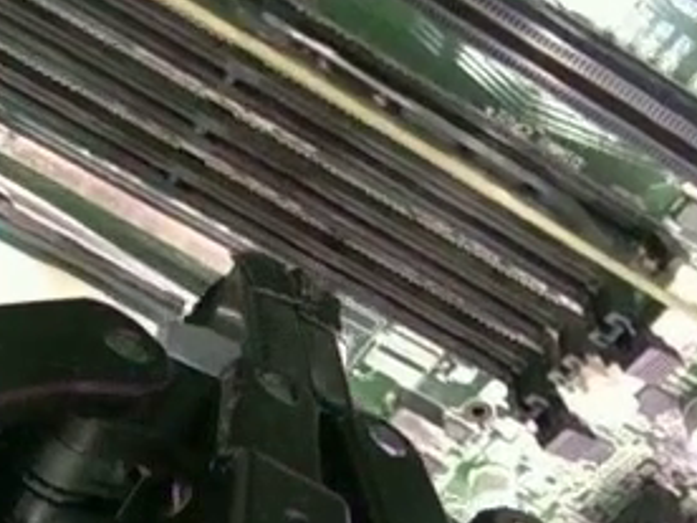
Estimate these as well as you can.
Which sits further from the lens, point column 428, row 317 or point column 607, row 94?
point column 428, row 317
Along the optical axis, what's the offset from point column 99, row 501 to point column 296, row 264, in centimetres? Number only.
7.4
Judging from the image, how far is point column 428, row 317 from point column 607, row 94, in centimetres? Number only.
4.8
